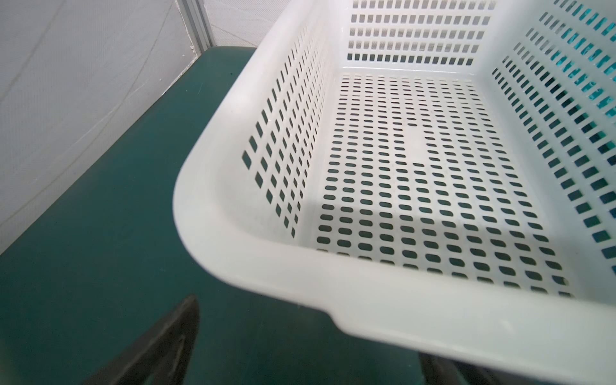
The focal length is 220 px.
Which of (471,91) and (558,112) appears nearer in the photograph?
(558,112)

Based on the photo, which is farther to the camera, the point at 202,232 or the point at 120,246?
the point at 120,246

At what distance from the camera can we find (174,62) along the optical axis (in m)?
0.373

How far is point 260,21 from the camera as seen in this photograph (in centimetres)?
38.1

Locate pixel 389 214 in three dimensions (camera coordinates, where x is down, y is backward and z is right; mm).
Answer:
(22, -175, 69)

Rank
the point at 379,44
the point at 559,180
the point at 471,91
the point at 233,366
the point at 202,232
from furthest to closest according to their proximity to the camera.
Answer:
1. the point at 379,44
2. the point at 471,91
3. the point at 559,180
4. the point at 233,366
5. the point at 202,232

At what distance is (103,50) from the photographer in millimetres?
266

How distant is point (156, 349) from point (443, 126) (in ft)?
0.908

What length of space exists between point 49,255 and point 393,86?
1.257ft

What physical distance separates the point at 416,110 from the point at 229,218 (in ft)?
0.827

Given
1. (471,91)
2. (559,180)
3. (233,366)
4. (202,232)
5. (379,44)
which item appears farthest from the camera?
(379,44)

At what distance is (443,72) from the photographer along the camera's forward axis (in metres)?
0.297

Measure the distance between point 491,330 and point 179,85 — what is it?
406mm

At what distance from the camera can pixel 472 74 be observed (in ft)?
0.948

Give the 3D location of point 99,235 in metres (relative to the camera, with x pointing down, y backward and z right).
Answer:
(0.041, -0.185, -0.175)

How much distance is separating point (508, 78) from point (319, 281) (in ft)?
1.054

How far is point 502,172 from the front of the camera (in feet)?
0.628

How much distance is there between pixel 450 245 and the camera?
0.157 meters

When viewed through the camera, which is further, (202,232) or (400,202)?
(400,202)

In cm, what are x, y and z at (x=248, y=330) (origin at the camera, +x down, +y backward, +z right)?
(8.8, -13.9, -3.6)

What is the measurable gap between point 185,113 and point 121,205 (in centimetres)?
13.6

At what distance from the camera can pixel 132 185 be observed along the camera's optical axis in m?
0.216

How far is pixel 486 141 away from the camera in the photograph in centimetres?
21.4
